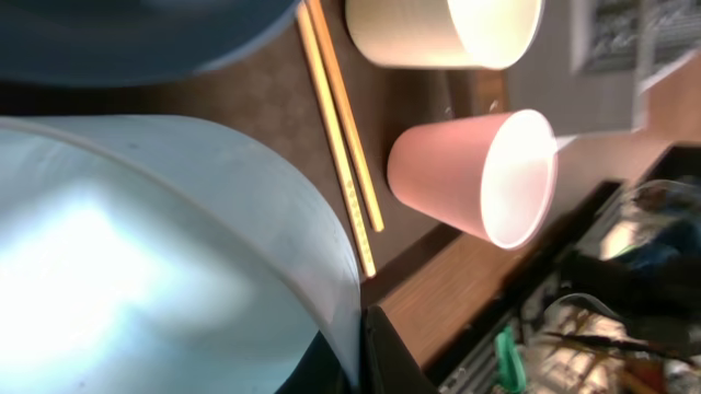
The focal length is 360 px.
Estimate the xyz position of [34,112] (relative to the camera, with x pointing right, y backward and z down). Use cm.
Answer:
(-12.1, -13.3, -3.2)

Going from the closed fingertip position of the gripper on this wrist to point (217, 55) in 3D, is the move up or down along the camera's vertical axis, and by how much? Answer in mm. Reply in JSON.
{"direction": "up", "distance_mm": 84}

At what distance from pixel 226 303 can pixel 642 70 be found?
0.991ft

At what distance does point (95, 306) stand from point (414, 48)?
0.177 m

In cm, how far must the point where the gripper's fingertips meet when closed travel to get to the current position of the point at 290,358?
6.5

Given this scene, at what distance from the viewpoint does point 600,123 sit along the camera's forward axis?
0.275 m

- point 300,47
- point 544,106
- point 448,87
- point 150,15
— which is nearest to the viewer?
point 150,15

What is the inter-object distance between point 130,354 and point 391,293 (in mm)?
161

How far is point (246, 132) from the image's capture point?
0.183 meters

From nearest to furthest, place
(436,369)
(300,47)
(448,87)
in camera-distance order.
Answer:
(300,47)
(448,87)
(436,369)

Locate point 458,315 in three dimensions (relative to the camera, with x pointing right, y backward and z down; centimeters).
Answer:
(9.9, -33.6, 11.2)

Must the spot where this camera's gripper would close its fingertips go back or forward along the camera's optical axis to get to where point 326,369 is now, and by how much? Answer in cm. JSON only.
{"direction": "back", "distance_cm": 3.5}

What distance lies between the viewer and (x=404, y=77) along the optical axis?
0.791 ft

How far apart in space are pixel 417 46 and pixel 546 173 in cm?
11.3

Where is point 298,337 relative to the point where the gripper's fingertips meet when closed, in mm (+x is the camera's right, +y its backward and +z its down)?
(-22, -51, 24)

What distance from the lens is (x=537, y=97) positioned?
302mm

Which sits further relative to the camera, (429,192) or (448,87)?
(448,87)

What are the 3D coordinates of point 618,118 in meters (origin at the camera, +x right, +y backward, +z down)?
(0.199, -0.265, -0.060)

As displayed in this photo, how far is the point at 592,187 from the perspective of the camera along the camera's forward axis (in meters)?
0.482

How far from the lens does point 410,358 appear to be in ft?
0.209

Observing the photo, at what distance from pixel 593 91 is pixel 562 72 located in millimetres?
27

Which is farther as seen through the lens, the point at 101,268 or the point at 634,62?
the point at 634,62

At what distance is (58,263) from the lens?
0.125 metres

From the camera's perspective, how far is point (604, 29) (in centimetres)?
25.5

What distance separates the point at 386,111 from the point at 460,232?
0.122m

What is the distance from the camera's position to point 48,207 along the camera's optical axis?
11.9cm

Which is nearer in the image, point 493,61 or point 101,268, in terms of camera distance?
point 101,268
